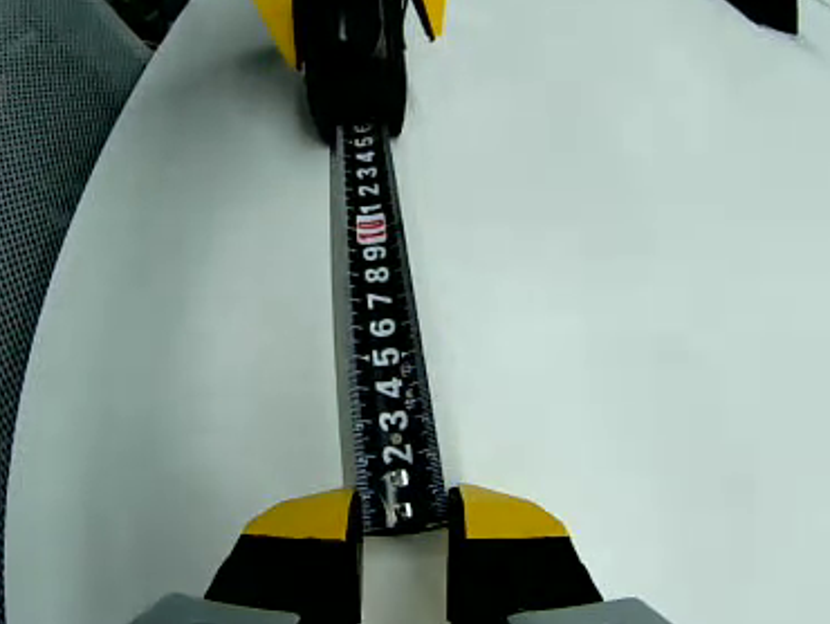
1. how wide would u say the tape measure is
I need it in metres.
Roughly 0.024 m.
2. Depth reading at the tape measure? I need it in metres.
Roughly 0.134 m.
